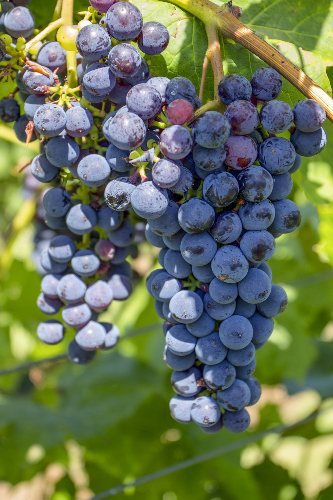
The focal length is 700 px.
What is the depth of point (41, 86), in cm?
29.9
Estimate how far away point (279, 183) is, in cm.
28.3
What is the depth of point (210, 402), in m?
0.295
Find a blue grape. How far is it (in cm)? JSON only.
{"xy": [276, 155], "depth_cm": 27.3}
